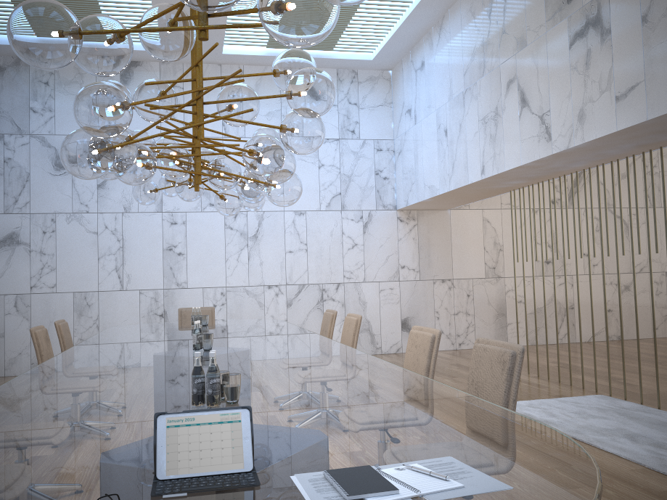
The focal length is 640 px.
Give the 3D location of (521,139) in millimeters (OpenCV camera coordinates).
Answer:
(2060, -1209, 7047)

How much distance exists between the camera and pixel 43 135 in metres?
10.1

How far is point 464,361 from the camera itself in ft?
32.6

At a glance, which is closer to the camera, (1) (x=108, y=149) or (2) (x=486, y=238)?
(1) (x=108, y=149)

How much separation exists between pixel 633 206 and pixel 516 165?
6.38m

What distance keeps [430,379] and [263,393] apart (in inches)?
31.5

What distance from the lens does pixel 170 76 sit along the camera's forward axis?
10596 mm

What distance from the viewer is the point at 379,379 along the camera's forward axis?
3.10 metres

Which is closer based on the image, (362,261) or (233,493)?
(233,493)

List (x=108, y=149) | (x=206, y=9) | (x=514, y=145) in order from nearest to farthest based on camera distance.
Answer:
(x=206, y=9) → (x=108, y=149) → (x=514, y=145)

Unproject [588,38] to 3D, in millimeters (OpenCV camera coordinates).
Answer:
(2318, -1923, 5827)

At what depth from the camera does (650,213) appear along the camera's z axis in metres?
12.4

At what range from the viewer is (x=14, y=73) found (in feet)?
33.1

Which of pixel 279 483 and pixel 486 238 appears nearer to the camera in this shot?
pixel 279 483

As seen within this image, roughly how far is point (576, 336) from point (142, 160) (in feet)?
32.8

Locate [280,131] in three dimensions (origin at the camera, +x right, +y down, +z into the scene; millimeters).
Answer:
(-323, -721, 3913)

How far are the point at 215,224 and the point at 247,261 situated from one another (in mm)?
808

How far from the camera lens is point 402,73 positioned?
10.9 meters

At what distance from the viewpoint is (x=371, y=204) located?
1123 cm

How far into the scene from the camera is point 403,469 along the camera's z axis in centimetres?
163

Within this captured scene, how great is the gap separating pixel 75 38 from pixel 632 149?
216 inches

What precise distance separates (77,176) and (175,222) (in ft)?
23.3

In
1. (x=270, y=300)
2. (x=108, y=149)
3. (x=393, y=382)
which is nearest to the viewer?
(x=393, y=382)
